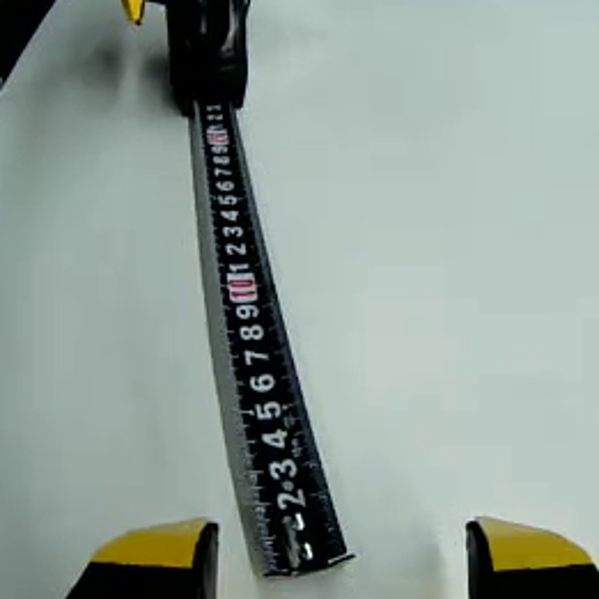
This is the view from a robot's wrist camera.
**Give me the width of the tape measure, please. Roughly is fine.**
1 inch

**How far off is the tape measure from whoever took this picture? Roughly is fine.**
5 inches

